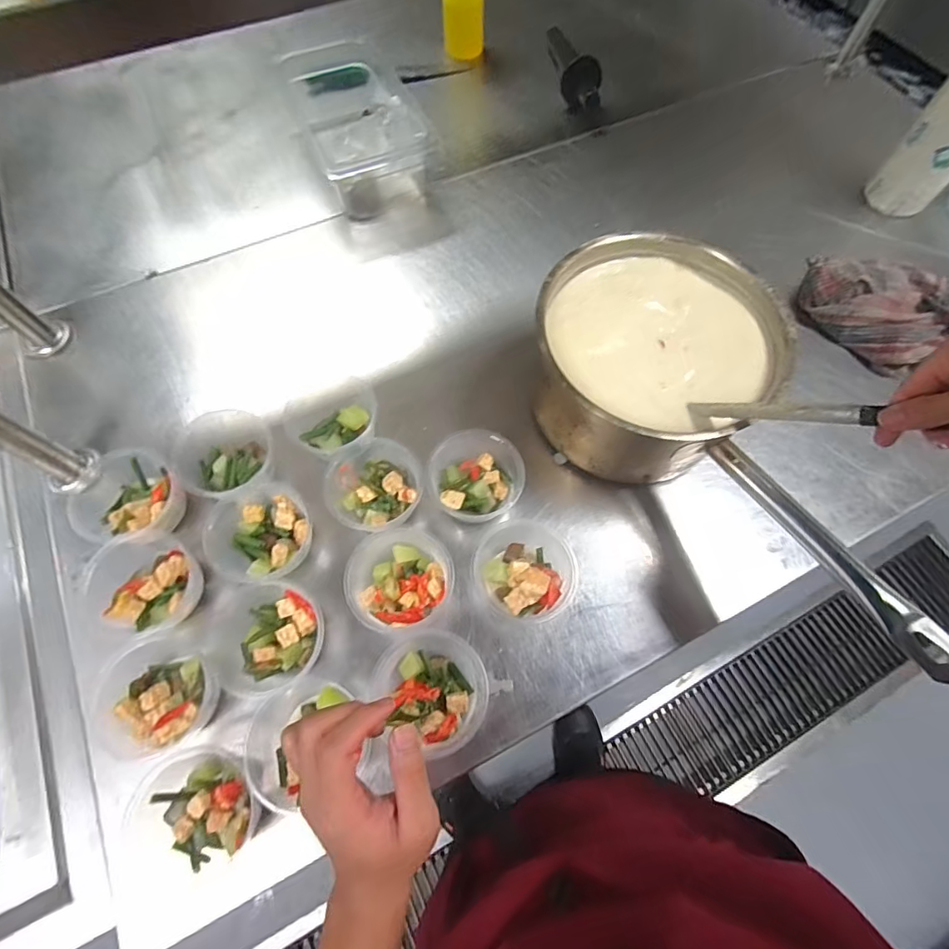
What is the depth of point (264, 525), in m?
0.491
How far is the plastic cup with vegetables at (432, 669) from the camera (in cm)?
46.3
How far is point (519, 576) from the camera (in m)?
0.480
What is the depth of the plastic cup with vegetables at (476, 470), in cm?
53.8
